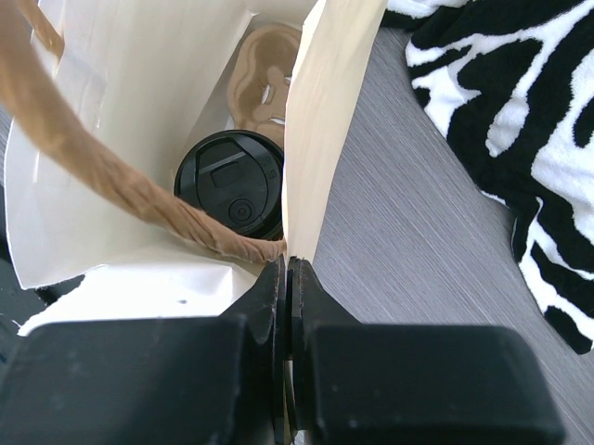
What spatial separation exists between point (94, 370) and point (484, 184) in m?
0.43

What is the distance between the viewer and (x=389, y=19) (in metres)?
0.37

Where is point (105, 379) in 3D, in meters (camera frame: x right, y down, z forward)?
(-0.017, 0.014, 0.031)

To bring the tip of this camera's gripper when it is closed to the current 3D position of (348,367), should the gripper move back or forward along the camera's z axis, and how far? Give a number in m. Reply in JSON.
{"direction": "back", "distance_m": 0.118}

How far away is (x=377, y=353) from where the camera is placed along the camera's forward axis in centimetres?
3.3

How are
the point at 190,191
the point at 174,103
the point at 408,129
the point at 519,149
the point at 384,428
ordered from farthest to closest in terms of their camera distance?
the point at 408,129 > the point at 519,149 > the point at 174,103 > the point at 190,191 > the point at 384,428

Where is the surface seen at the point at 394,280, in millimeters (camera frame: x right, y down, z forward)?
(104, 63, 393)

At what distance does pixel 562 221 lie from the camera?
0.37m

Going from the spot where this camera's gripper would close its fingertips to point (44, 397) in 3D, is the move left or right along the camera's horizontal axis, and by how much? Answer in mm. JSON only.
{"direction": "left", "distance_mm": 19}

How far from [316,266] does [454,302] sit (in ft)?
0.54

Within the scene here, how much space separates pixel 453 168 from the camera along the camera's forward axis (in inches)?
15.85

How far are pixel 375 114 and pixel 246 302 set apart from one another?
33.7 centimetres

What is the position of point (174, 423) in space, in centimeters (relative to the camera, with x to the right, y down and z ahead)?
(-1.0, 1.6, 2.9)

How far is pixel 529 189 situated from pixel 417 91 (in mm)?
159

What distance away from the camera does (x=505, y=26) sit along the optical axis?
0.29 metres

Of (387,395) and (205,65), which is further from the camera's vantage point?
(205,65)

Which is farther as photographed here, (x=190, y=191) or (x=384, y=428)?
(x=190, y=191)

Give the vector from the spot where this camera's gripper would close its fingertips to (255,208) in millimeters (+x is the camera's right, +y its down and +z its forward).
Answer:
(-27, -28, 105)

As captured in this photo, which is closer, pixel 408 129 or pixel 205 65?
pixel 205 65

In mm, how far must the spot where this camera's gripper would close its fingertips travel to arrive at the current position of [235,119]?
219

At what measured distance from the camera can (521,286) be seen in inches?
16.42

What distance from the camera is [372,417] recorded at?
0.096 feet

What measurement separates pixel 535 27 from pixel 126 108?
0.31 metres

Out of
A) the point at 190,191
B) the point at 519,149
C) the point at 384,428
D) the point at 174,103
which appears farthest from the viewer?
the point at 519,149

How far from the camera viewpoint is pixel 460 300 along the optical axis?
1.330ft

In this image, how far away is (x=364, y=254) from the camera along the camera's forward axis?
387mm

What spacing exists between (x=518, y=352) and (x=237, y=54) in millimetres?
352
